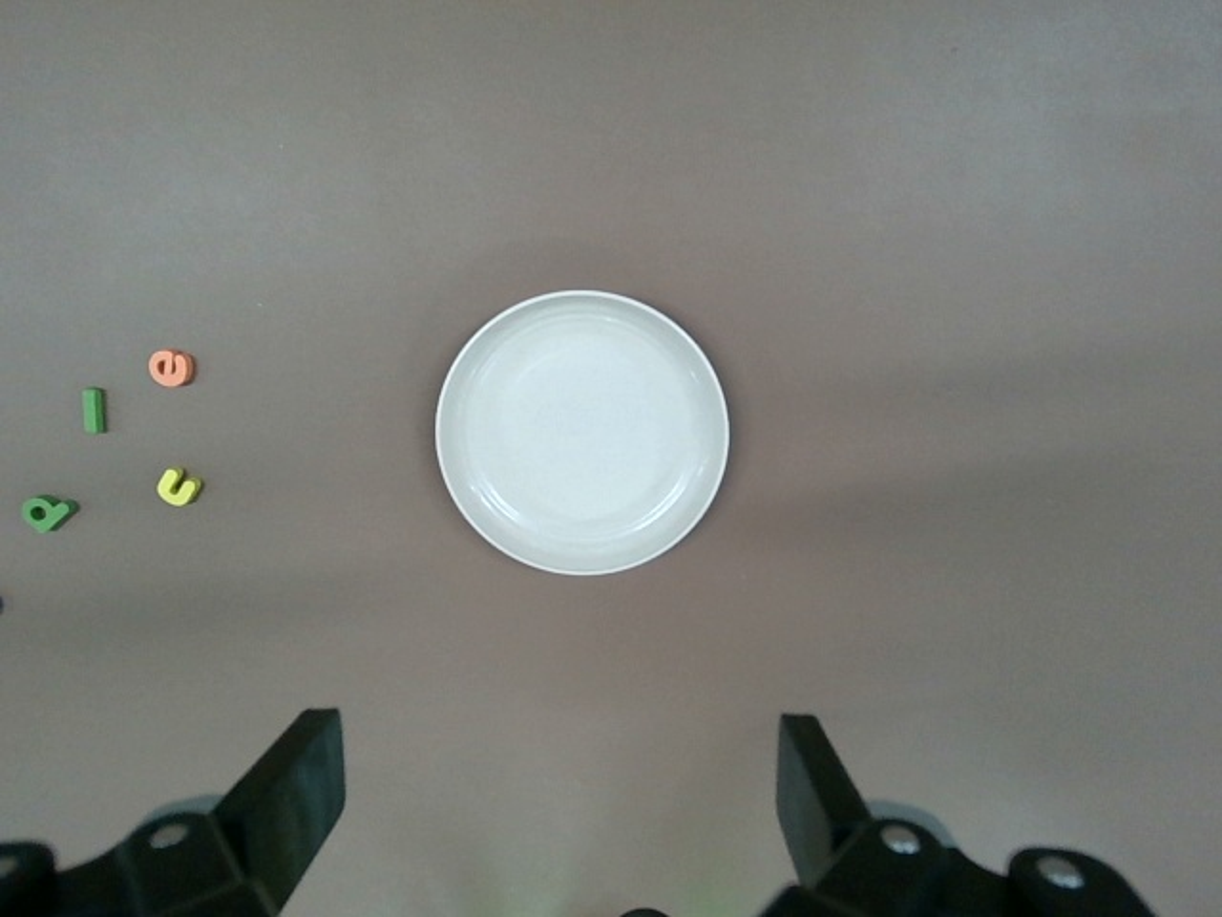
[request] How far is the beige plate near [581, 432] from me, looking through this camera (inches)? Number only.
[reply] 20.5
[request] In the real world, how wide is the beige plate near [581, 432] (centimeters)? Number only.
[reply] 20.0
